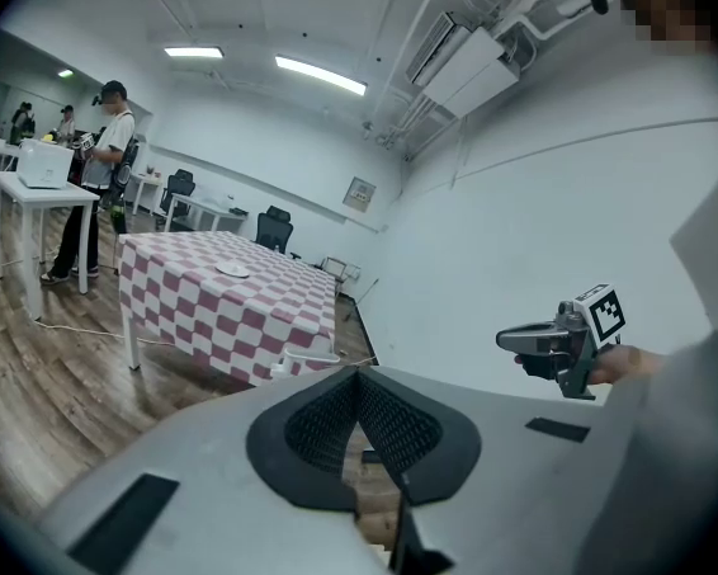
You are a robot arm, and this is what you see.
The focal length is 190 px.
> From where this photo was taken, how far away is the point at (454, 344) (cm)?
115.2 cm.
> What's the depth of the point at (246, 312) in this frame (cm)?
60.5 cm.
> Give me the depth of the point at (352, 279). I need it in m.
3.723 m.
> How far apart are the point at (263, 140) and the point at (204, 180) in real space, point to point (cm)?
133.8 cm.
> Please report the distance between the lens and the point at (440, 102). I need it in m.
1.415 m.
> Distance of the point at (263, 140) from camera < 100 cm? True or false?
False.
